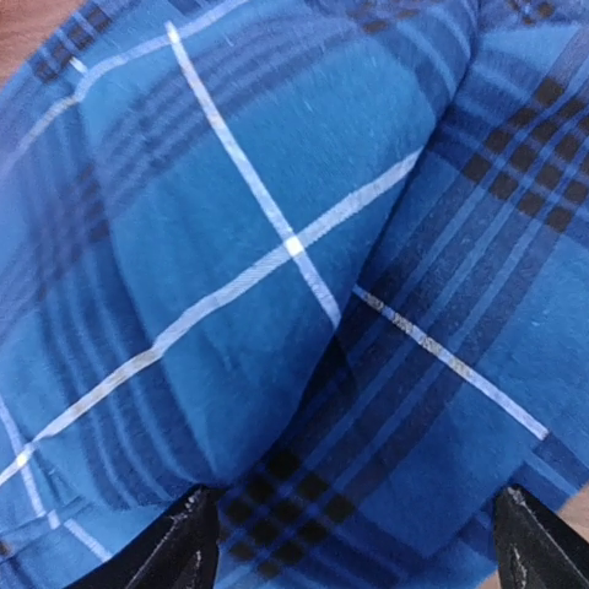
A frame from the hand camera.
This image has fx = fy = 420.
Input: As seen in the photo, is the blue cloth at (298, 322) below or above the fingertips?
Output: above
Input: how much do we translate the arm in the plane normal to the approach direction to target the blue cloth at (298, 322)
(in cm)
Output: 1.4 cm left and 3.9 cm up
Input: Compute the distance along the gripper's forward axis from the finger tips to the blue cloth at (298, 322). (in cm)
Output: approx. 2.8 cm
